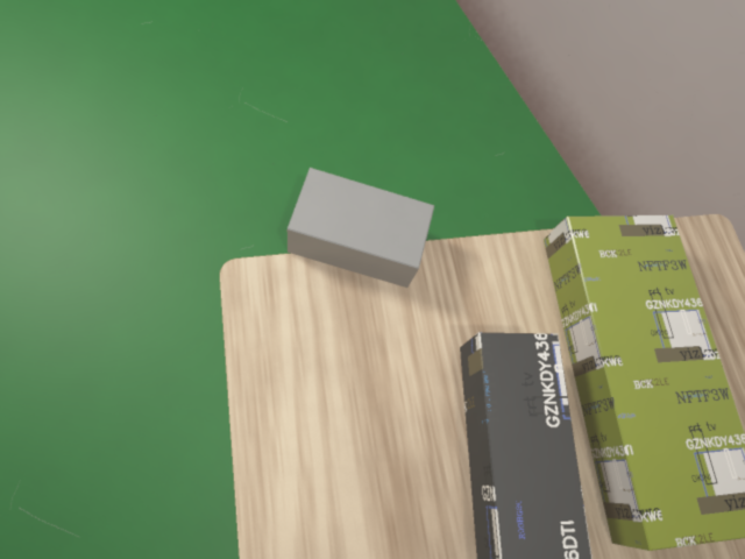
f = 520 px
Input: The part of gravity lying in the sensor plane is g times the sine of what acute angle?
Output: roughly 23 degrees
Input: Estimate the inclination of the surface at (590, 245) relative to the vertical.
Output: roughly 90 degrees
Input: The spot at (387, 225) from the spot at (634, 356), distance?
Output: roughly 190 millimeters
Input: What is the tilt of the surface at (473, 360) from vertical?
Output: roughly 0 degrees
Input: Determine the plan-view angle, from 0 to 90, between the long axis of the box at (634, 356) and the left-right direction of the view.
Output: roughly 85 degrees
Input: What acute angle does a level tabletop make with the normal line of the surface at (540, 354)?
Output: roughly 90 degrees
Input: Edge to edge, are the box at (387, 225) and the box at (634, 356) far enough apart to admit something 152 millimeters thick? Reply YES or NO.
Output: NO
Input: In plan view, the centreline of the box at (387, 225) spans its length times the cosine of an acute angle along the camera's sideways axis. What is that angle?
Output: roughly 15 degrees
